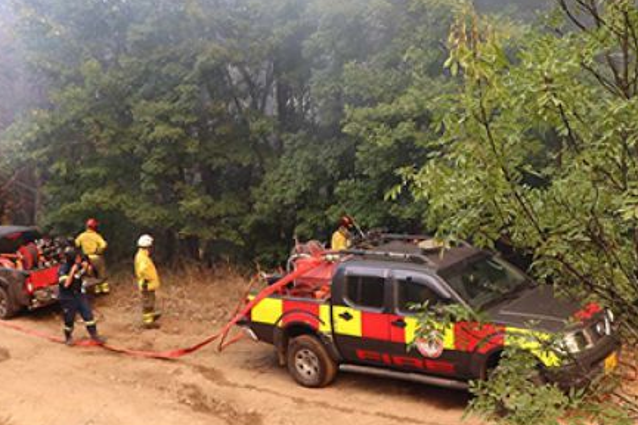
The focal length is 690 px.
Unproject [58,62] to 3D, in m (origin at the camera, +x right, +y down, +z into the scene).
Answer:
(-6.08, -3.50, 15.83)

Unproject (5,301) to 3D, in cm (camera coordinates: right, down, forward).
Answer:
(-583, 165, 1290)

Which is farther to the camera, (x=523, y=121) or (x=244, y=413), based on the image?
(x=244, y=413)

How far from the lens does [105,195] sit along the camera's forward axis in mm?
14988

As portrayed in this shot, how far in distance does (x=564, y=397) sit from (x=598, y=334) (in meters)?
4.98

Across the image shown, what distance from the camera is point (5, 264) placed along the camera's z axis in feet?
42.8

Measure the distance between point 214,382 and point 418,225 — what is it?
17.4 feet

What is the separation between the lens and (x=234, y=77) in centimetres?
1652

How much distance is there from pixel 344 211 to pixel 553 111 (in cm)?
1038

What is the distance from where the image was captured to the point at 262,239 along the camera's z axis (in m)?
15.9

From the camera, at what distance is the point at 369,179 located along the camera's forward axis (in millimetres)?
13089

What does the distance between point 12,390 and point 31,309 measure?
3661 mm

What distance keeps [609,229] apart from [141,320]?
11.1m

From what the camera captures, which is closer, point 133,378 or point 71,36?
point 133,378

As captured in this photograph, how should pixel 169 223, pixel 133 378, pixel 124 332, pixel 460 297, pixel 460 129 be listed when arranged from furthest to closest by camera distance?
pixel 169 223 → pixel 124 332 → pixel 133 378 → pixel 460 297 → pixel 460 129

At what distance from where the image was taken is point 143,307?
12547 millimetres

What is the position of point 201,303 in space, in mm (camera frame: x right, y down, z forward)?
(-2397, 1841, 14178)

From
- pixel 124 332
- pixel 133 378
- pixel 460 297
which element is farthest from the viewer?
pixel 124 332

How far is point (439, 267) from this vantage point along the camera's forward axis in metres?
8.34

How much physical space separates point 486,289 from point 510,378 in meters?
5.33

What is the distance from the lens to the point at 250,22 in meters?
14.7

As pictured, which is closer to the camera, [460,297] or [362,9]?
[460,297]

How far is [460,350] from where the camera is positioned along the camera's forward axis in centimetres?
791
